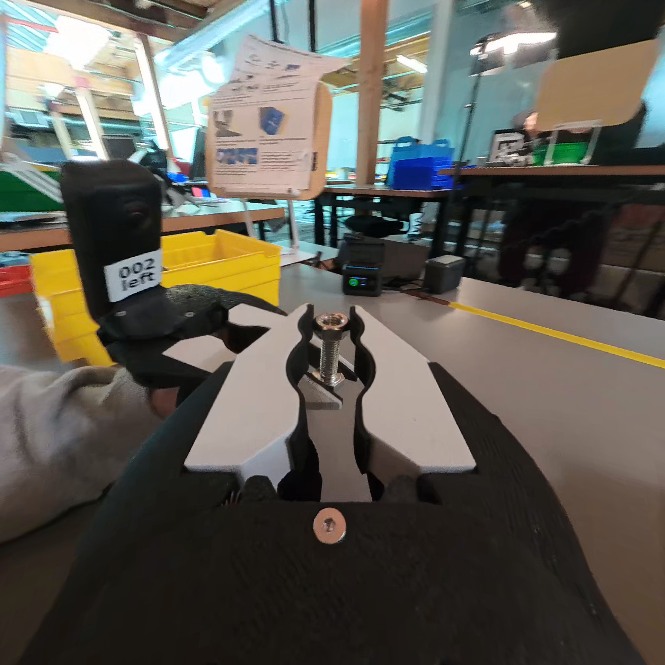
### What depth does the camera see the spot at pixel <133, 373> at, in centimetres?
14.9 centimetres

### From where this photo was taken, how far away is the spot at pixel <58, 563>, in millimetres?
170 millimetres

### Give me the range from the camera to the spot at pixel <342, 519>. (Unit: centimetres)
5.2 centimetres

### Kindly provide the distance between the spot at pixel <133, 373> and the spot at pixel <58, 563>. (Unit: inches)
5.3 inches

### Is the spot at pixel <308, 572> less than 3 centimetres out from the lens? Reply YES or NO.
NO

